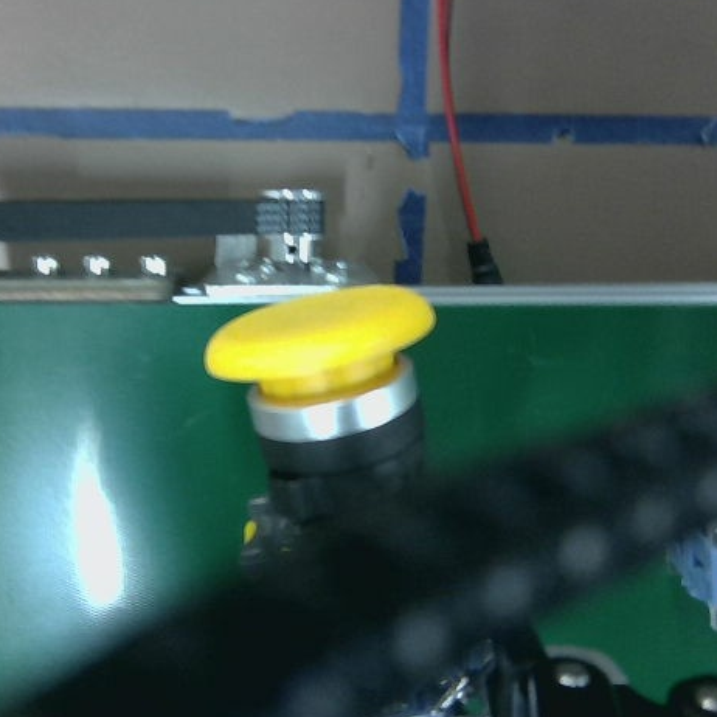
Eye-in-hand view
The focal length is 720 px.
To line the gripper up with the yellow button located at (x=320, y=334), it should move 1 cm to the left and 6 cm up.
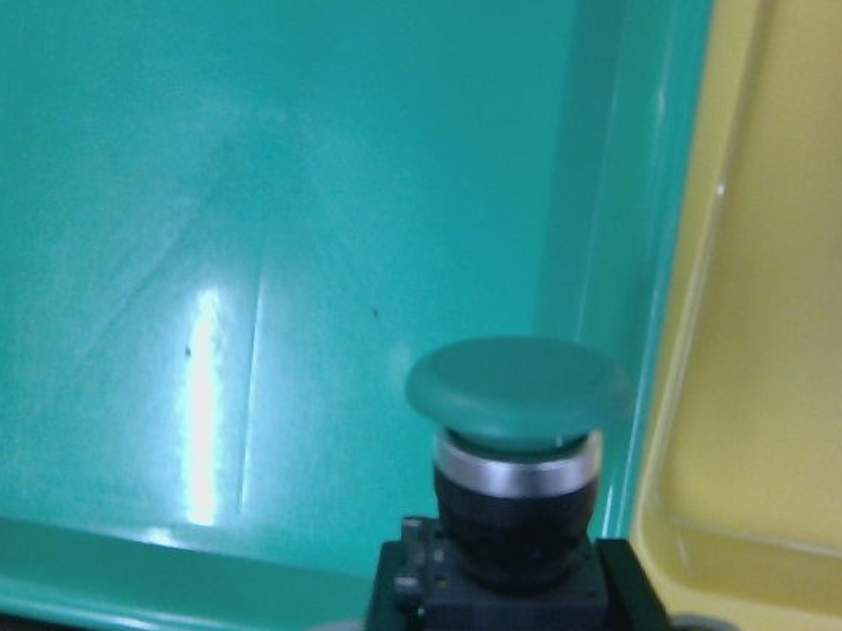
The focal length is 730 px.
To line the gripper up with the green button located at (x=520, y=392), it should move 0 cm to the right and 5 cm up.
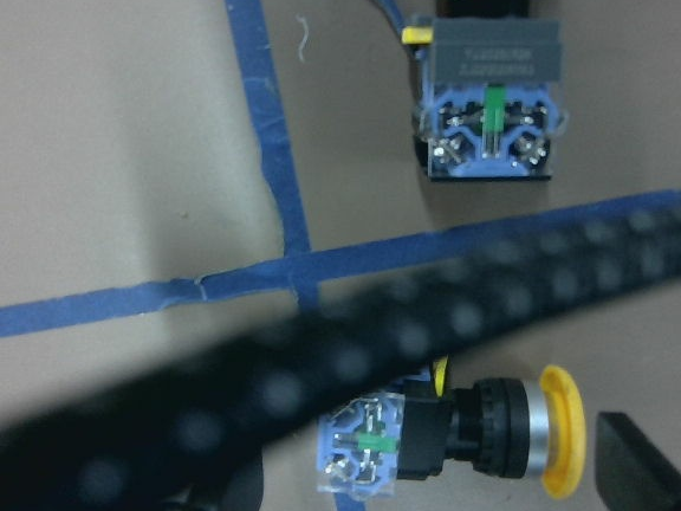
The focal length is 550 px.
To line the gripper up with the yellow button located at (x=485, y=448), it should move 2 cm to the right and 1 cm down.
